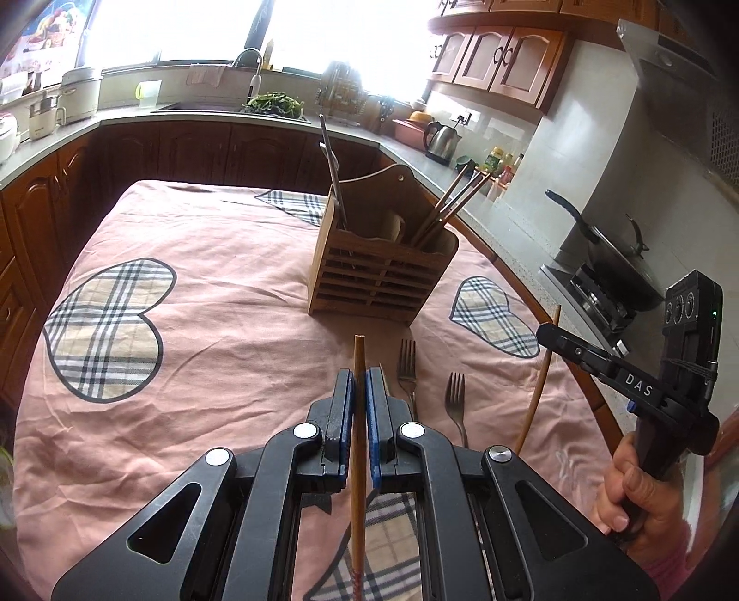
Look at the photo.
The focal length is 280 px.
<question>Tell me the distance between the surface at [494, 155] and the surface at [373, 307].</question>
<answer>130.2 centimeters</answer>
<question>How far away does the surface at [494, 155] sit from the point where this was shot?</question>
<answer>117.2 centimeters</answer>
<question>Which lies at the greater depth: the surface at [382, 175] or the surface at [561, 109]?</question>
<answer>the surface at [561, 109]</answer>
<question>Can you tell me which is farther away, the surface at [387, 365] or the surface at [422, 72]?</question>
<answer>the surface at [422, 72]</answer>
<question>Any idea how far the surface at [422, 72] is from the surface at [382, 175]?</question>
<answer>168.4 centimeters</answer>
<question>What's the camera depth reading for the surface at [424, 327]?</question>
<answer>38.9 centimeters</answer>
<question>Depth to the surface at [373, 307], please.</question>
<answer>34.9 centimeters</answer>
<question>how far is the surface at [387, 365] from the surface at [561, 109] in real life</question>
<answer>109.6 centimeters</answer>
